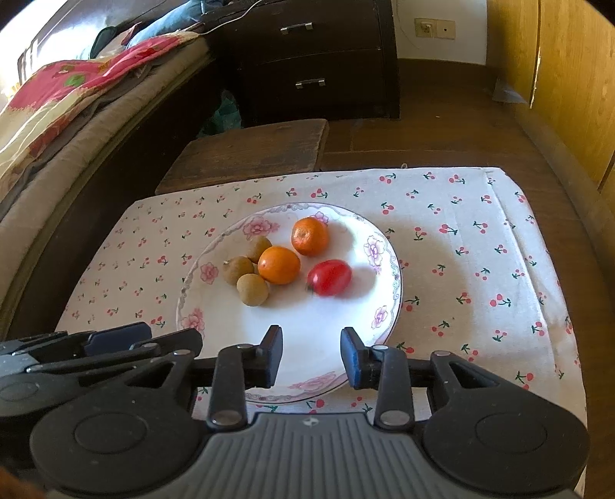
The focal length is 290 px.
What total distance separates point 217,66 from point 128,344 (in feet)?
3.01

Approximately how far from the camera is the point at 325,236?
0.820ft

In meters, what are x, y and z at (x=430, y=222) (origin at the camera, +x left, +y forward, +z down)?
(-0.120, 0.265, -0.044)

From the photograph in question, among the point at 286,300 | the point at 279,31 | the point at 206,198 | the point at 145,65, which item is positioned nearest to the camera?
the point at 286,300

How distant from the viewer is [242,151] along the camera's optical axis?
0.42m

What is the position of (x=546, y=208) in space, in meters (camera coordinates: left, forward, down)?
(-0.613, 0.545, -0.152)

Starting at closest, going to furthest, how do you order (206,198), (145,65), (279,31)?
1. (206,198)
2. (145,65)
3. (279,31)

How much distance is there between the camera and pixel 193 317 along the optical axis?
9.09 inches

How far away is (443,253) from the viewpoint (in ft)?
0.79

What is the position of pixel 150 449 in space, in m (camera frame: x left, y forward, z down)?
(0.031, 0.041, 0.036)

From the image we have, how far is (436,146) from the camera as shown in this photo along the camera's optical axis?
2.414 feet

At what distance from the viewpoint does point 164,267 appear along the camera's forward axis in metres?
0.31

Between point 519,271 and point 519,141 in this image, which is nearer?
point 519,271

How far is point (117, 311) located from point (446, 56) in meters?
1.39

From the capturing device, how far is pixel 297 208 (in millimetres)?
272

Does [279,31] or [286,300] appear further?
[279,31]

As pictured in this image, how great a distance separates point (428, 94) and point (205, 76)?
840 millimetres

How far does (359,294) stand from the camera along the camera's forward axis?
0.748ft

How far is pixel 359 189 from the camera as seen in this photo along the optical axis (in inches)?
12.24

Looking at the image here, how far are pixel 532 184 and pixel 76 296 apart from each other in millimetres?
1034

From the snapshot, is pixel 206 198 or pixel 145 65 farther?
pixel 145 65

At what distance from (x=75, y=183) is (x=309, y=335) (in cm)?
47.1

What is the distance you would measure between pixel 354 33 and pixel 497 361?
2.833 ft
